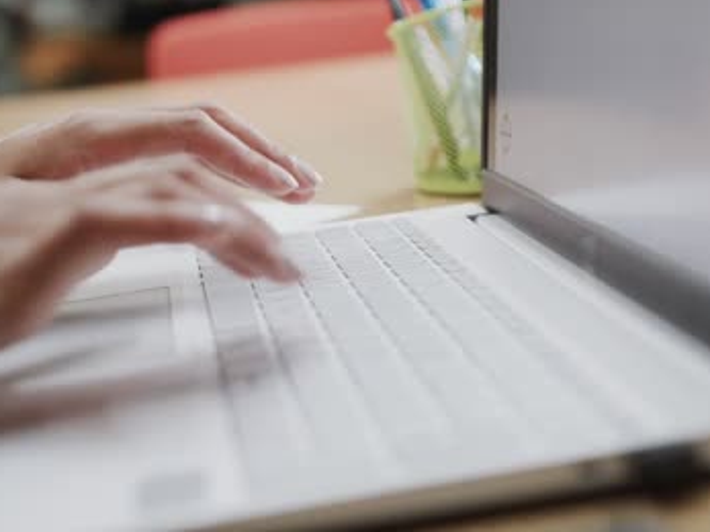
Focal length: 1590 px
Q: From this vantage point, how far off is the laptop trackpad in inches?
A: 20.1
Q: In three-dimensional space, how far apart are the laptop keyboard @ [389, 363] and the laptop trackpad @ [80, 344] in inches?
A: 4.4
